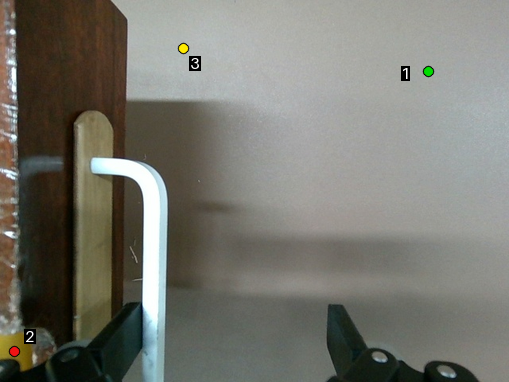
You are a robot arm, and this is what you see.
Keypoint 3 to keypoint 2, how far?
250 millimetres

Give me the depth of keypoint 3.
277 millimetres

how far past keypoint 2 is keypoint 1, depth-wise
140 millimetres

